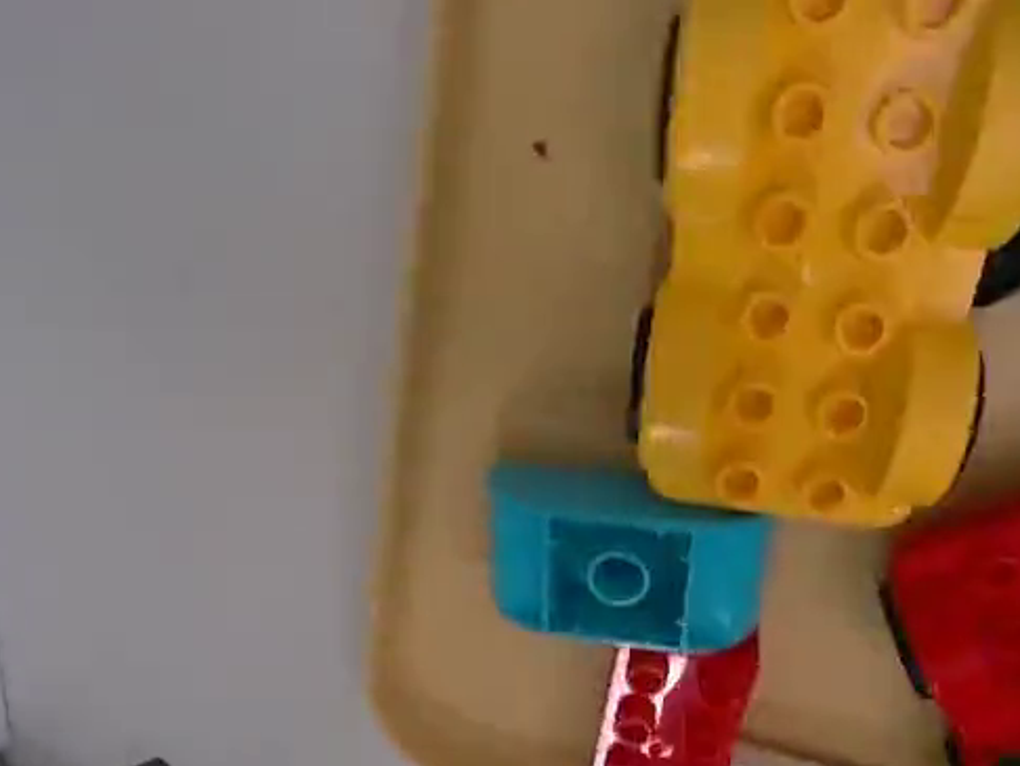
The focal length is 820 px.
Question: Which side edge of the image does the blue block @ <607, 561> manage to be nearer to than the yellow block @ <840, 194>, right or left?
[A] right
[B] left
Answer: B

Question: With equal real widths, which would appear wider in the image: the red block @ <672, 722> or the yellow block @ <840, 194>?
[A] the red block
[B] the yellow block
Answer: B

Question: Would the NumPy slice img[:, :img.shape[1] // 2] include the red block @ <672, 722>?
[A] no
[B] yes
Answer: A

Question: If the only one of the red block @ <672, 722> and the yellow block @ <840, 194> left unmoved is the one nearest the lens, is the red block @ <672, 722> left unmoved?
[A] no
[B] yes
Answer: A

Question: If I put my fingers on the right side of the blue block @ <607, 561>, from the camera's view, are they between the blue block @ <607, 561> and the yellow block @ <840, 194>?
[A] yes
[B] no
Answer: A

